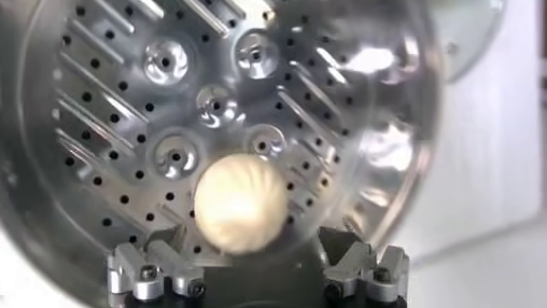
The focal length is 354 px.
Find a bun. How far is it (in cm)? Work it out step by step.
Position in the image: (236, 204)
Opposite edges: (240, 153), (240, 253)
Span in the image = 253 - 153 = 100 px
Real span ≈ 7.9 cm
Depth = focal length × real span / span in the image = 354 × 7.9 / 100 = 28.0 cm
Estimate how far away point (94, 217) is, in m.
0.272
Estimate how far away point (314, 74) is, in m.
0.306
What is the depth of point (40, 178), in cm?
25.0
